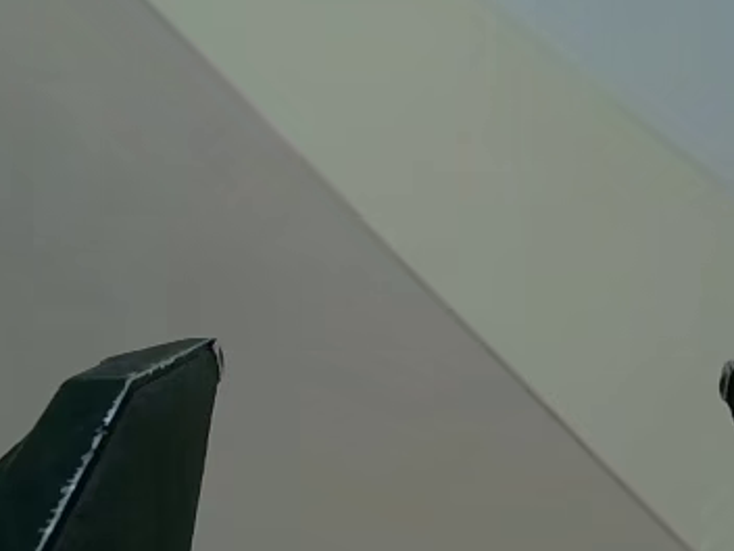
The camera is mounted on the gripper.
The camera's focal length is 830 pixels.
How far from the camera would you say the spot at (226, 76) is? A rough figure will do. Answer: 21 inches.
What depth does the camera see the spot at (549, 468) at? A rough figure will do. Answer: 14 inches.
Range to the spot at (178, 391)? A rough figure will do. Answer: 3 inches.
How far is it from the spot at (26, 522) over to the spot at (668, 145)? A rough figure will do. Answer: 28 inches.
